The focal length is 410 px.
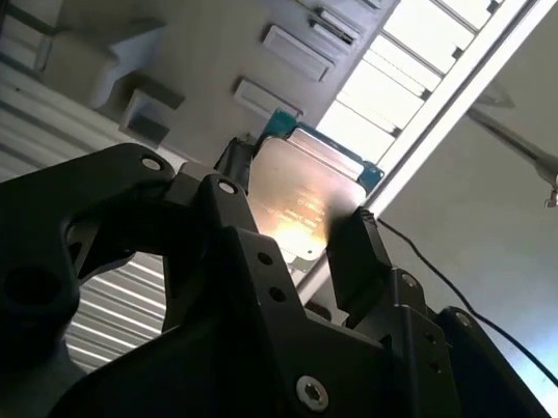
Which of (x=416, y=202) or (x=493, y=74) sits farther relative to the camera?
(x=416, y=202)

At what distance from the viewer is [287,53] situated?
0.318 meters

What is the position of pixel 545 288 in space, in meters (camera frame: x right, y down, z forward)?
(1.017, 0.306, 1.541)

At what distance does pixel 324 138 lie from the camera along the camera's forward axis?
0.138 m

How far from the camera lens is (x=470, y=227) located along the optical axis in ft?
4.595

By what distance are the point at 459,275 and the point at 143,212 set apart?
1.595m

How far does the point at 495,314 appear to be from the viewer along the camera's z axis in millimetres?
1610

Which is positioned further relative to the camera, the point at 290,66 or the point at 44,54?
the point at 290,66

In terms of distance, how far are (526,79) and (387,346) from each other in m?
1.315

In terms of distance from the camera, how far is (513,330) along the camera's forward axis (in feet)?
5.423

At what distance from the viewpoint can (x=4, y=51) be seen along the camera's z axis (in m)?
0.331

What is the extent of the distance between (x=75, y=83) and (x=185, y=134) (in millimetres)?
157

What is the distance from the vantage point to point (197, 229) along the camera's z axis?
0.103 m

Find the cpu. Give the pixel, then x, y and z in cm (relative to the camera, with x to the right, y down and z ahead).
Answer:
[302, 201], at (0.8, -0.3, 14.5)

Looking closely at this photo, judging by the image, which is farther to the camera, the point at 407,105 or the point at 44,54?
the point at 407,105

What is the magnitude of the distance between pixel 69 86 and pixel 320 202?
14.5cm

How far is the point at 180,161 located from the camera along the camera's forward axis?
38.0cm

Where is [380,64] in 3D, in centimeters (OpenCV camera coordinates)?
(8.4, -12.0, 33.7)
